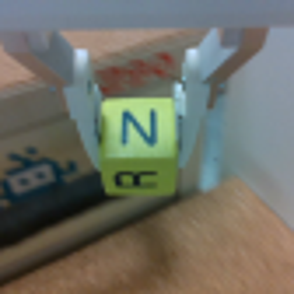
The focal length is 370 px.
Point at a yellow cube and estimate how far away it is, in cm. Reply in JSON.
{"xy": [138, 145], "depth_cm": 18.0}
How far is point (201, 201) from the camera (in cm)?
50.0
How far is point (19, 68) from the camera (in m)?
0.320
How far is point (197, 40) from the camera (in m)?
0.358
